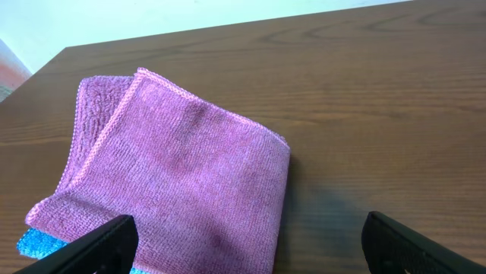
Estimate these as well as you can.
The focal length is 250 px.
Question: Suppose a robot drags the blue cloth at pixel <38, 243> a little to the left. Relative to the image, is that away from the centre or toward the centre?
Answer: away from the centre

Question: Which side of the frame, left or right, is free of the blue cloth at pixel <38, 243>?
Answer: right

